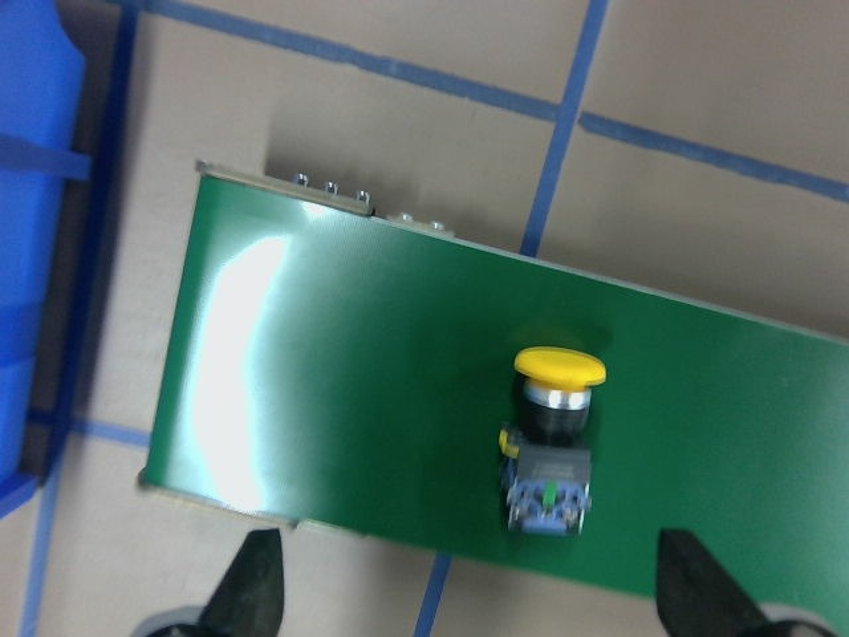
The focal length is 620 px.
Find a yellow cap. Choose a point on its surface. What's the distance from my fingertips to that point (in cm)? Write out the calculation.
Where the fingertips would meet: pixel (475, 541), depth ~ 16.0 cm
Yellow cap: pixel (567, 370), depth ~ 27.8 cm
Ahead = object depth - fingertip depth = 27.8 - 16.0 = 11.8 cm
Right of the fingertips ~ 5.0 cm
Down from the fingertips ~ -3.5 cm
Total distance = sqrt(ahead**2 + right**2 + down**2) = sqrt(11.8**2 + 5.0**2 + (-3.5)**2) = 13.3 cm
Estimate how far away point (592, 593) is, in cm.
38.4
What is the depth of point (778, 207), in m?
0.349
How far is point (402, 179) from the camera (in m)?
0.344
